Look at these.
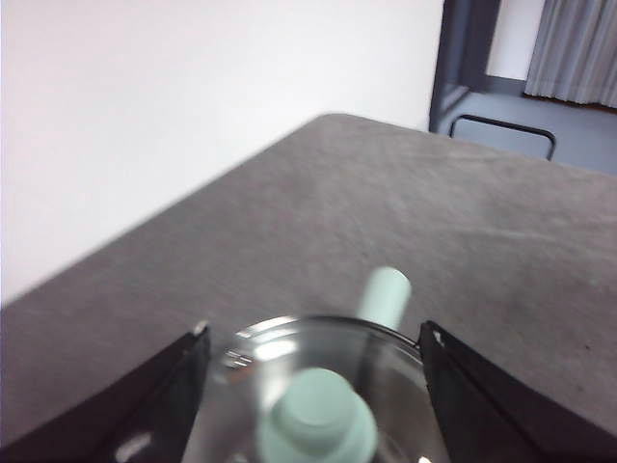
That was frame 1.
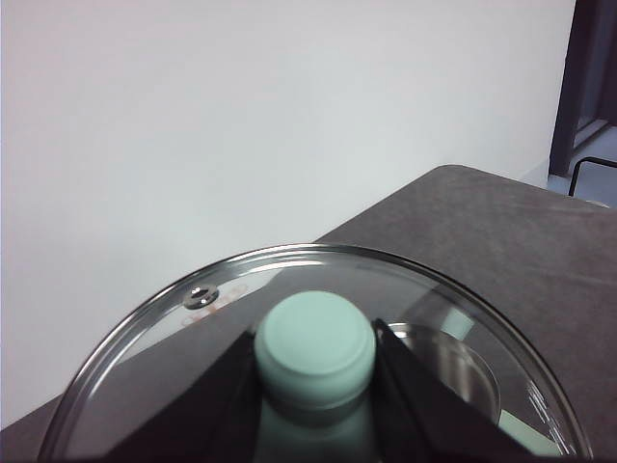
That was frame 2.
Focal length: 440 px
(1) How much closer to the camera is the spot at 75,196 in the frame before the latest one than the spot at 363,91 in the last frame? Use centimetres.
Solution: 30.9 centimeters
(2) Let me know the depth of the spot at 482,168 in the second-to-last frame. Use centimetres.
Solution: around 70.9 centimeters
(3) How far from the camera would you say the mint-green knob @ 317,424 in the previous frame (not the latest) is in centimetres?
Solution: around 17.3 centimeters
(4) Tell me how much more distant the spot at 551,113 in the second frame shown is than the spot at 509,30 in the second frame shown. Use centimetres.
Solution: around 35.0 centimeters
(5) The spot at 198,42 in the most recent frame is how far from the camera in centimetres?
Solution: around 57.8 centimeters
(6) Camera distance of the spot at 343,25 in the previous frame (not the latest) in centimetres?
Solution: around 84.9 centimeters
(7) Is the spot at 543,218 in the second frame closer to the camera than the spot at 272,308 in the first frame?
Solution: nope
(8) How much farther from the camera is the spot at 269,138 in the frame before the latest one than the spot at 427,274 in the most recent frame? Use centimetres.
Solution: 60.0 centimeters
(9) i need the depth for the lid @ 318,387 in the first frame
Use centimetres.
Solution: around 18.3 centimeters
